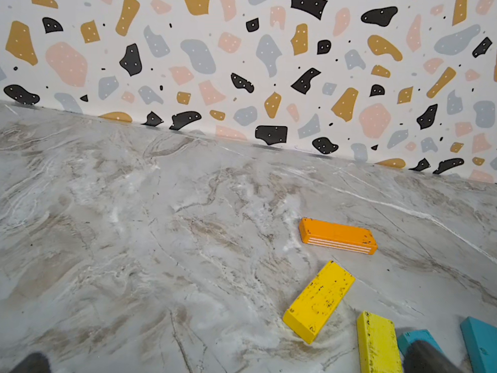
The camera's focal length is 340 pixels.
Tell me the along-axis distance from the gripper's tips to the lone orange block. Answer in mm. 256
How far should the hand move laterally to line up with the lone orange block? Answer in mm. right: 142
